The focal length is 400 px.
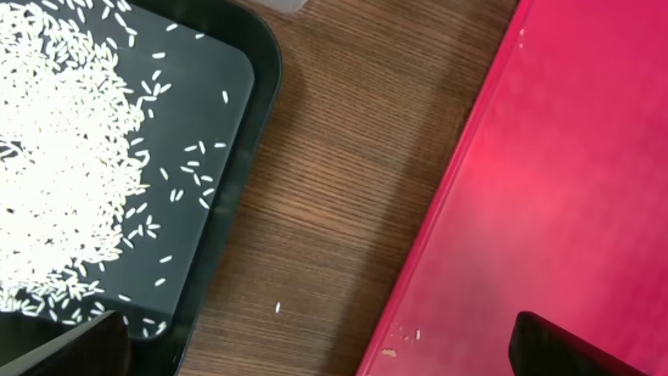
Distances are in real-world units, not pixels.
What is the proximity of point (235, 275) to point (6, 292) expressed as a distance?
0.365 ft

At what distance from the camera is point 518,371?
9.3 cm

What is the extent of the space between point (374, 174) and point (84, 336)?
0.557ft

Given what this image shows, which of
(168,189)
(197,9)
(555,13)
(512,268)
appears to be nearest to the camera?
(197,9)

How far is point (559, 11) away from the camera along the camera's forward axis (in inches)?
9.13

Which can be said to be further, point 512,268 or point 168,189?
point 512,268

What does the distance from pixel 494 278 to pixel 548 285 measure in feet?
0.138

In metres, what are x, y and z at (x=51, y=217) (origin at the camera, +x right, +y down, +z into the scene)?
(-0.138, 0.014, 0.188)

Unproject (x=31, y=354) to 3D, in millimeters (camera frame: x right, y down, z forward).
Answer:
(-54, 30, 68)

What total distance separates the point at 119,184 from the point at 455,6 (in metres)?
0.201

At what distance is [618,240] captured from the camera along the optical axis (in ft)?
0.891

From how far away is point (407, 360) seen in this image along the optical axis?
0.251 meters

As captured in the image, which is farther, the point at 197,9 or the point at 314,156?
the point at 314,156

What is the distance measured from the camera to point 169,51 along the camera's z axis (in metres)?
0.189

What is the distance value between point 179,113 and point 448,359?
0.728ft

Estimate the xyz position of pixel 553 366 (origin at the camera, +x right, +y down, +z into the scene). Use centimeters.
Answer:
(4.4, 3.6, 7.9)

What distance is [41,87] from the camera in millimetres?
178

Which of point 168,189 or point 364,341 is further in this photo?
point 364,341

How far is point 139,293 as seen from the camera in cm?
20.5

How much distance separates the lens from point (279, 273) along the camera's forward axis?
0.733 feet

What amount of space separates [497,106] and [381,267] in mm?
116

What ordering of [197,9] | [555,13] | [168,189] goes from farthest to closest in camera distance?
[555,13] > [168,189] > [197,9]

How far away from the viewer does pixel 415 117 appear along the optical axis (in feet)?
0.739
